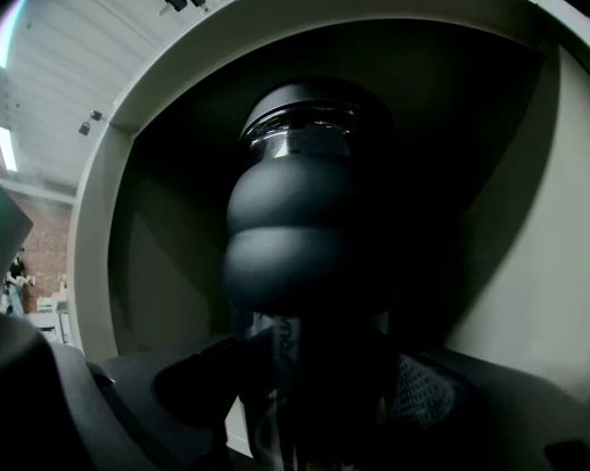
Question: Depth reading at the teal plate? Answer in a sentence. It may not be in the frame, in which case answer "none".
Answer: none

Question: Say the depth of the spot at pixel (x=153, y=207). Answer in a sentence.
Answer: It's 131 millimeters away.

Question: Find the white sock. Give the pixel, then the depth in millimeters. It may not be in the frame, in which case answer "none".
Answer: none

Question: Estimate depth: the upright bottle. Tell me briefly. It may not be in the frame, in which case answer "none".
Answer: Around 72 millimeters.

